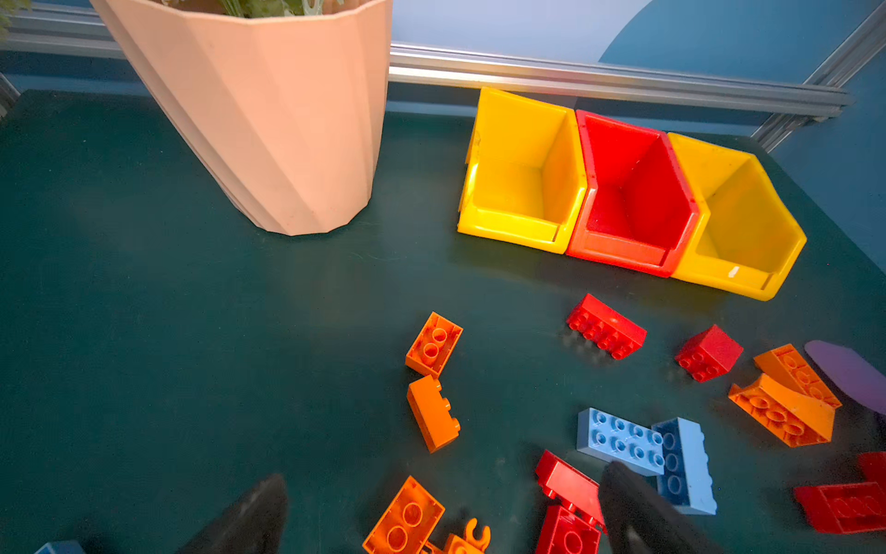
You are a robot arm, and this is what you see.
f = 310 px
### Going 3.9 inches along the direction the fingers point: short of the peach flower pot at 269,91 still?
yes

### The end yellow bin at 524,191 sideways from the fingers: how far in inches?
Roughly 5 inches to the right.

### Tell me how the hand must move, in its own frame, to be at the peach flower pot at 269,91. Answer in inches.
Go 4 inches to the left, 4 inches up and 7 inches forward.

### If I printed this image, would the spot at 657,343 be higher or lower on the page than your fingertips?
The spot at 657,343 is higher in the image.

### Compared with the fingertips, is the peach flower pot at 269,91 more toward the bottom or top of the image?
The peach flower pot at 269,91 is nearer the top of the image than the fingertips.

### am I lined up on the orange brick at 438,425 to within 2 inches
no

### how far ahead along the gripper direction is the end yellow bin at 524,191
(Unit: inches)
14 inches in the pointing direction.

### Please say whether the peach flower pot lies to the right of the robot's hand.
no

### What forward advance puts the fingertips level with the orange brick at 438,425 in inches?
Still 4 inches.

